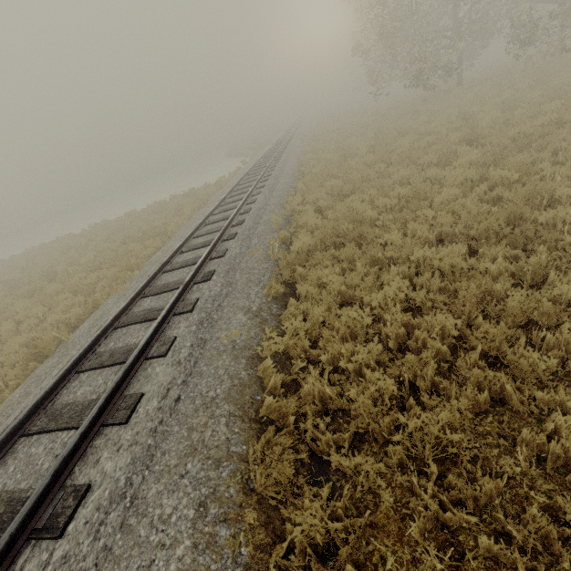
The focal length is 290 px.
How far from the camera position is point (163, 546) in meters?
2.73

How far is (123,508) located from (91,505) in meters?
0.36

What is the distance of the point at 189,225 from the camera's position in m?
13.2

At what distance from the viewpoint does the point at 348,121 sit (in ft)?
87.3

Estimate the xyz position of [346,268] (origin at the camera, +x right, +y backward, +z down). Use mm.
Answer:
(1338, -6448, -375)

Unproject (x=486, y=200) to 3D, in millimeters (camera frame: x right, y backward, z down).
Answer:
(4774, -6947, -2027)

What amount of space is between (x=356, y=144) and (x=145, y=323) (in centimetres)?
1631

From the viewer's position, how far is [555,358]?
3265 millimetres

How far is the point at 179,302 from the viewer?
21.0ft

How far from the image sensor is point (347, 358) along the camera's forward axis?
430 cm

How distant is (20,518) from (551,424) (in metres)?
5.41

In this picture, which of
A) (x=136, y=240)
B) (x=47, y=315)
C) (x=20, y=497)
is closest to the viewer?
(x=20, y=497)

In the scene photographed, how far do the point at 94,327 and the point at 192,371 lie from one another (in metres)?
4.24

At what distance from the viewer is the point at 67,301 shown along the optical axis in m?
9.78

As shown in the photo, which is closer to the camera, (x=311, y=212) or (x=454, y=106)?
(x=311, y=212)

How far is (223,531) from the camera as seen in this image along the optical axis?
2.82 meters

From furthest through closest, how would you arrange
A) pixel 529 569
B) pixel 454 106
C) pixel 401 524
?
pixel 454 106 > pixel 401 524 > pixel 529 569

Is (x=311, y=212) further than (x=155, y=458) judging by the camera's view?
Yes

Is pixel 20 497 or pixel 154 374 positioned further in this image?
pixel 154 374

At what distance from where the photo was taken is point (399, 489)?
2.97 meters

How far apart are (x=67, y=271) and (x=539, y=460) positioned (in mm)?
16546
